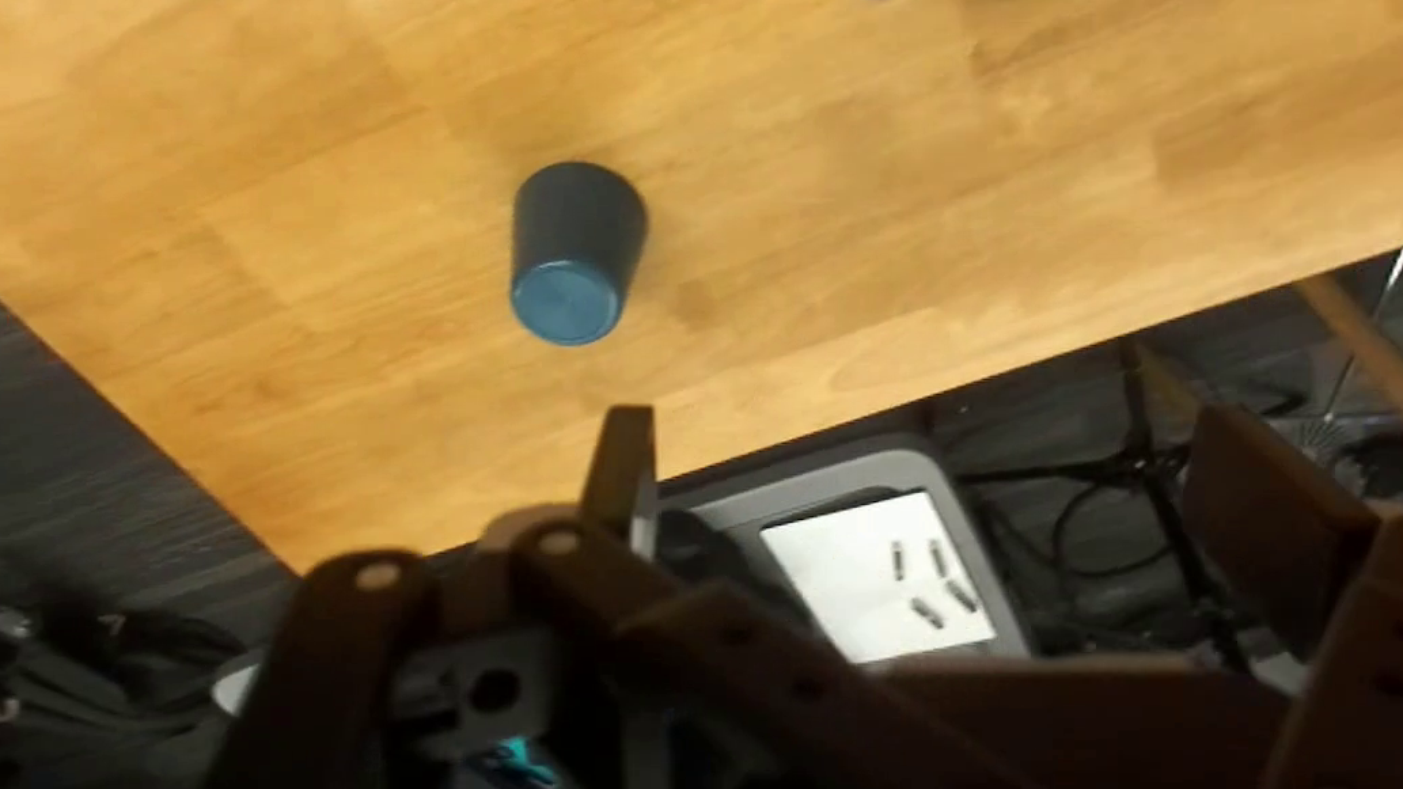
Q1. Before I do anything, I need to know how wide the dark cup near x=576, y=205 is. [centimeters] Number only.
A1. 6.5

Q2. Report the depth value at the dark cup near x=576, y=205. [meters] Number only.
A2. 0.523

